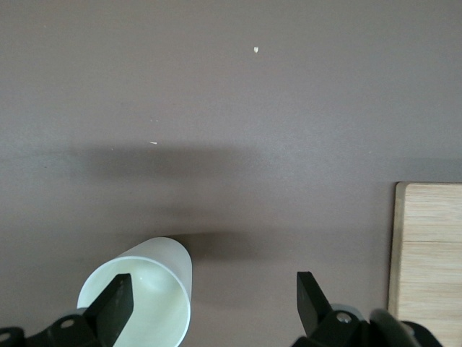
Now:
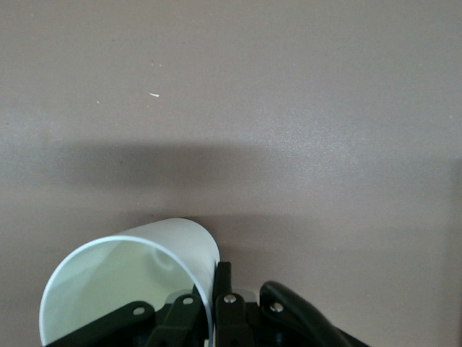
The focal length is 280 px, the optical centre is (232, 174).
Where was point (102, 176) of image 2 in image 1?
[116, 204]
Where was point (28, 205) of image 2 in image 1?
[61, 227]
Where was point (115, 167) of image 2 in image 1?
[126, 197]
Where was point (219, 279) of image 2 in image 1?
on the gripper
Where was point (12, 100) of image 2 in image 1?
[47, 150]
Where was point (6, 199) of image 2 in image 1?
[45, 223]
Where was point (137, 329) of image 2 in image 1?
on the gripper
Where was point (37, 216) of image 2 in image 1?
[69, 235]
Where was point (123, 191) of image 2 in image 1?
[132, 214]
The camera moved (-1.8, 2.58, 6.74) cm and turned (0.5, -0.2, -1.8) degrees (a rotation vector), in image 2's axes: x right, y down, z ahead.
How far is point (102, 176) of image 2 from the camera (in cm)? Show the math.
Match in image 1: (116, 204)
Lens distortion: small
With the camera's turn undone = (116, 204) rotated by (-0.5, 0.2, 1.8) degrees = (116, 203)
Shift in y = 203 − 176 = 27 px
Pixels from centre = 203 − 174 = 29 px
Depth = (focal length × move down − pixels from centre × move ahead) ÷ shift = (280 × 2.58 − 29 × 6.74) ÷ 27 = (722.4 − 195.46) ÷ 27 = 526.94 ÷ 27 = 19.5 cm
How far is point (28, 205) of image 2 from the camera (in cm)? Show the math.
Match in image 1: (61, 227)
Lens distortion: small
With the camera's turn undone = (61, 227) rotated by (-0.5, 0.2, 1.8) degrees = (60, 224)
Shift in x = 60 − 28 = 32 px
Pixels from centre = 60 − 232 = -172 px
Depth = (focal length × move right − pixels from centre × move ahead) ÷ shift = (280 × (-1.8) − (-172) × 6.74) ÷ 32 = (-504 − (-1159.28)) ÷ 32 = 655.28 ÷ 32 = 20.5 cm
